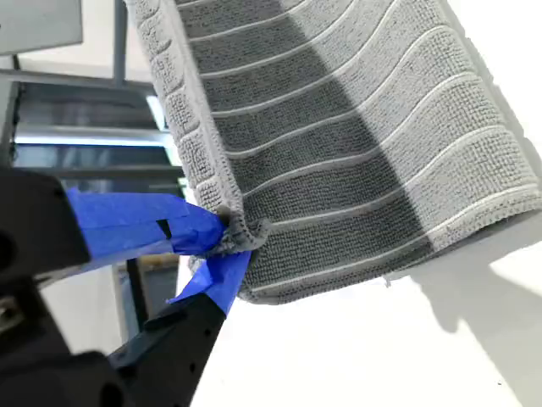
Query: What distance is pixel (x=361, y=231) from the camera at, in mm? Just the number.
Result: 168
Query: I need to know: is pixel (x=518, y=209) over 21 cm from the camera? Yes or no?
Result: No.
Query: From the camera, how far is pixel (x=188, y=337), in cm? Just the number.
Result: 9.4
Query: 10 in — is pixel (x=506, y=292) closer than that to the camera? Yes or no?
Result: Yes.
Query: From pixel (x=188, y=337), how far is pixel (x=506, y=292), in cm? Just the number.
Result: 13.4
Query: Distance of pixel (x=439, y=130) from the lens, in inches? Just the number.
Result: 6.1
